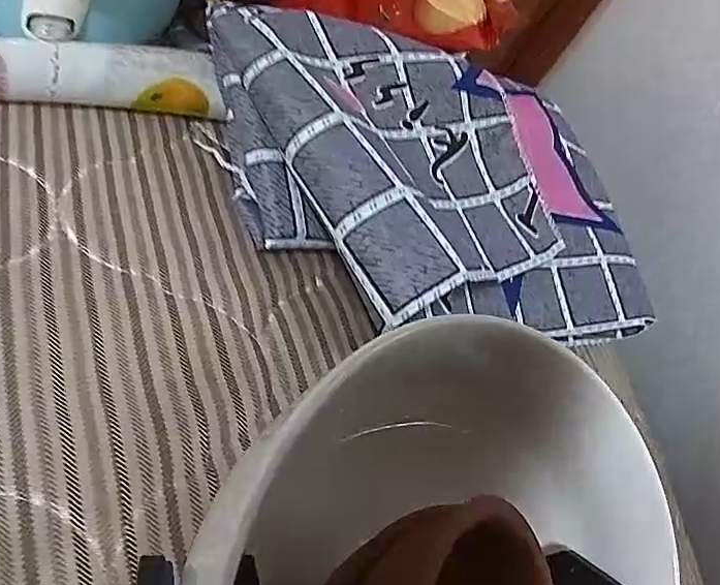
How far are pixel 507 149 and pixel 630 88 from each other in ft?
0.851

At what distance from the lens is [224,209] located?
0.292 m

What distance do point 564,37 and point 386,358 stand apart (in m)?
0.578

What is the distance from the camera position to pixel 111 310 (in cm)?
22.3

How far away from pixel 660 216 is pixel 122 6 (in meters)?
0.447

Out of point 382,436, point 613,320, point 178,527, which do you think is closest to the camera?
point 382,436

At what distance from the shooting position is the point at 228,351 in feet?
0.787

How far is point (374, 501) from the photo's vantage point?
0.449ft

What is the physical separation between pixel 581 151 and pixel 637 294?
0.109 m

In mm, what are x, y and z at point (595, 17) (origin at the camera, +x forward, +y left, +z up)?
(556, -243, 273)

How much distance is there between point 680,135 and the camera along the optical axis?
1.632 feet

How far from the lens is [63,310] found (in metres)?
0.211

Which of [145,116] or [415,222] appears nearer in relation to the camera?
[415,222]

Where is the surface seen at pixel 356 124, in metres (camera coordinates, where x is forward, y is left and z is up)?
(0.277, -0.001, 0.074)

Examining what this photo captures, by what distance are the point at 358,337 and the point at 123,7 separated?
207 mm

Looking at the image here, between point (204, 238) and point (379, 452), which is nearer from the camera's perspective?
point (379, 452)

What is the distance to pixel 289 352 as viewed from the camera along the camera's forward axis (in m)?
0.255

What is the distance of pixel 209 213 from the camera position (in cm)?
28.4

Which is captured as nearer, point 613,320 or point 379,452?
point 379,452

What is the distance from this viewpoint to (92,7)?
0.281 m

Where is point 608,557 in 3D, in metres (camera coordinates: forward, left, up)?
(0.145, -0.068, -0.063)

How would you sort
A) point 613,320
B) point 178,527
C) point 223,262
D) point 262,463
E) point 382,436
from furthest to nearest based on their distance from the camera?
point 613,320 > point 223,262 > point 178,527 > point 382,436 > point 262,463

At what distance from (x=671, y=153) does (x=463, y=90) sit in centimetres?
26.3
